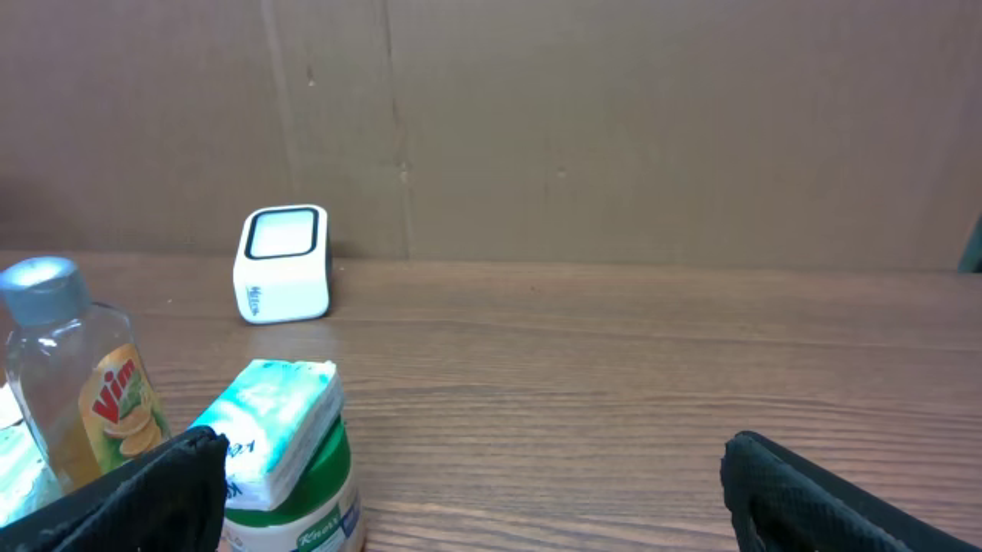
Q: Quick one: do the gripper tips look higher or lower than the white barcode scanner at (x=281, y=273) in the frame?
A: lower
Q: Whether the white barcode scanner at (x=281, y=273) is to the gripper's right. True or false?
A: false
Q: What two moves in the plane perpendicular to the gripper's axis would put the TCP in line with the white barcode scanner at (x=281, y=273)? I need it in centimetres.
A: 20.5 centimetres left, 13.3 centimetres down
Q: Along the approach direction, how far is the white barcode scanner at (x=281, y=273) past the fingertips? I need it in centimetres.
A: about 37.4 centimetres
